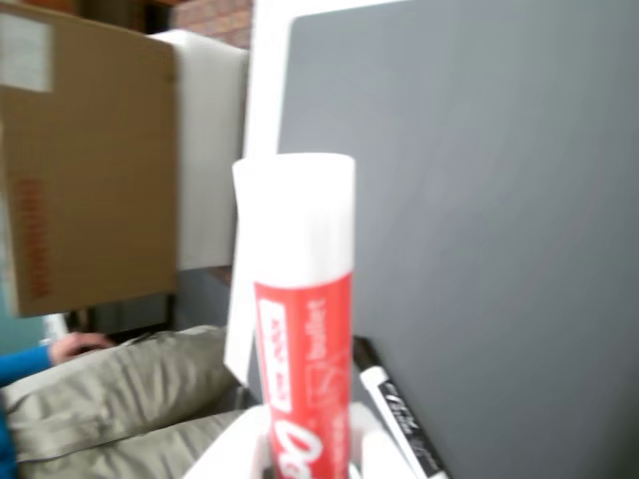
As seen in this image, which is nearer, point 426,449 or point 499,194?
point 499,194

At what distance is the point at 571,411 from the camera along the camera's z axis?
0.582 feet

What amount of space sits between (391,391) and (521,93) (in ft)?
0.715

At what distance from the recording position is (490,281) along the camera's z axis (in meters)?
0.204

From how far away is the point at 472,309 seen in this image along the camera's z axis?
21.5cm

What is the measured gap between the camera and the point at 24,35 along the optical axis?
0.447 m

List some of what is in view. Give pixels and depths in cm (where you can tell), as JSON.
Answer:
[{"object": "cardboard box", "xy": [91, 159], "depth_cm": 54.7}, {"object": "red marker", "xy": [301, 329]}]

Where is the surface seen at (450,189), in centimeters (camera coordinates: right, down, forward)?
(8.3, -3.4, 21.6)

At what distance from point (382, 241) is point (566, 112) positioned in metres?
0.134

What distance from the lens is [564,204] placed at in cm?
17.1

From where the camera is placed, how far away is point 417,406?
25.4 centimetres

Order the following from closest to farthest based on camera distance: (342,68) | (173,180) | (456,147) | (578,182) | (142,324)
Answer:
(578,182) → (456,147) → (342,68) → (173,180) → (142,324)

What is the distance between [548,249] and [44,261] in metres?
0.665

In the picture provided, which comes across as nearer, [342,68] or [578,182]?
[578,182]

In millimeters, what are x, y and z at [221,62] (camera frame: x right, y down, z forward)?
(-176, -333, 635)

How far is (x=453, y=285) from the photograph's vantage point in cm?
22.2

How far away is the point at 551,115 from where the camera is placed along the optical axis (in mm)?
171

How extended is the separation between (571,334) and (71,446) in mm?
740
